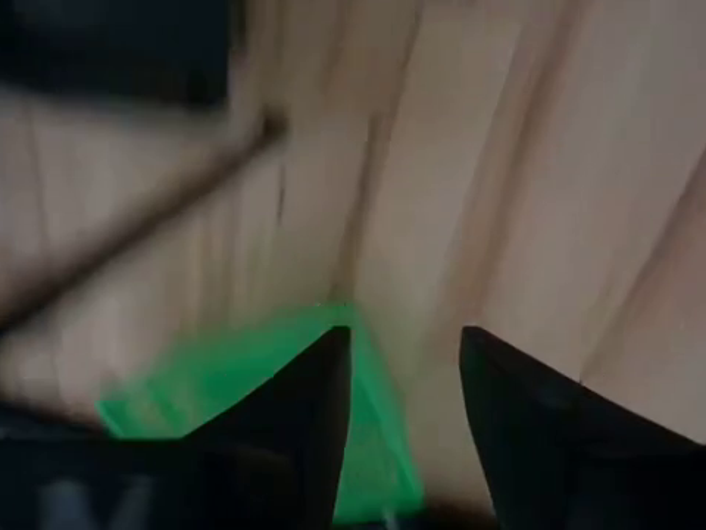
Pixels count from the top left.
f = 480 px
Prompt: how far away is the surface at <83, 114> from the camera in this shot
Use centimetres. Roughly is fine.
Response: around 23 centimetres

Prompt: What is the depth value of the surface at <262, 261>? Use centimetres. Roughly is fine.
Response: around 25 centimetres

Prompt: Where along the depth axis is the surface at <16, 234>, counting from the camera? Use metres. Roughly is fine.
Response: around 0.27 metres

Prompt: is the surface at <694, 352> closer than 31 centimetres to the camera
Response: yes

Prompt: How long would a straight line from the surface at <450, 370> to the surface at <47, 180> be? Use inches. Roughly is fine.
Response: around 9 inches

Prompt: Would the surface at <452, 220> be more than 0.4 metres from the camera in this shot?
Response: no

